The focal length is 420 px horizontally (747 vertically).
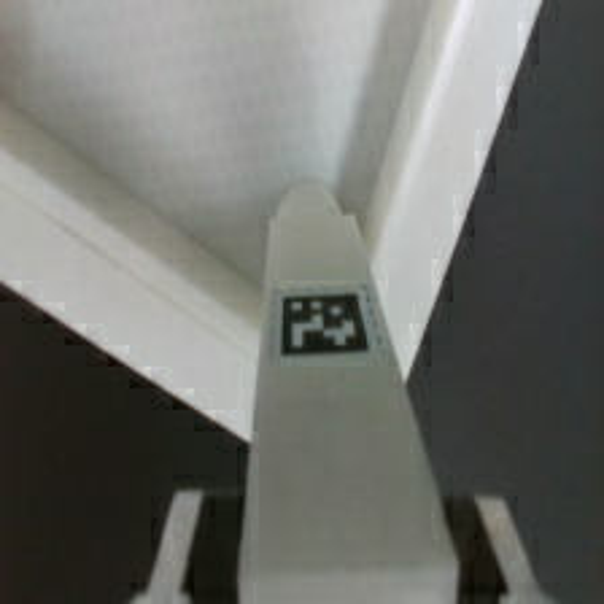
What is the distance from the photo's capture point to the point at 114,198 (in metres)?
0.170

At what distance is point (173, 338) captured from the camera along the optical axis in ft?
0.543

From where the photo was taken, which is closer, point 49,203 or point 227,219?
point 49,203

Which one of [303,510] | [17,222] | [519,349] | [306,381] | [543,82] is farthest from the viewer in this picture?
[519,349]

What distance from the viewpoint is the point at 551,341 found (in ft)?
0.679

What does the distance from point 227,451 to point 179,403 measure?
27mm

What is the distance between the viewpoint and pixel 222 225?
18.3cm

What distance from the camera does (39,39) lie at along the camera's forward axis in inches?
6.44

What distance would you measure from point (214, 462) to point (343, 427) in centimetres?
14.8

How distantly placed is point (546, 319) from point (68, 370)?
8.75 inches

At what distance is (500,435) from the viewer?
216mm

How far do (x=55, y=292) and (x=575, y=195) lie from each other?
0.218 meters

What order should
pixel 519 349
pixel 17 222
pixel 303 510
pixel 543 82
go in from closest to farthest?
1. pixel 303 510
2. pixel 17 222
3. pixel 543 82
4. pixel 519 349

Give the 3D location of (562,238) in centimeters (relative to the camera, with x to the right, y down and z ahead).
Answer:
(11.7, -1.5, 19.6)

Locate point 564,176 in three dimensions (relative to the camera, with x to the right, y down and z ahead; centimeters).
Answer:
(11.5, -3.0, 19.0)

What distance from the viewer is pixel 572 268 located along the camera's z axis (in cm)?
20.0

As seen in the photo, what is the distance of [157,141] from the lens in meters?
0.174

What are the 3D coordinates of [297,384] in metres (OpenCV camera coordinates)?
(-0.002, 0.010, 0.087)

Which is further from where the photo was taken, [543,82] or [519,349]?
[519,349]

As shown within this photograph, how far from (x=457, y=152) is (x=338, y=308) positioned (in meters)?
0.076

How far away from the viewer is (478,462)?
0.219 m

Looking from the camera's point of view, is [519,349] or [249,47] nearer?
[249,47]
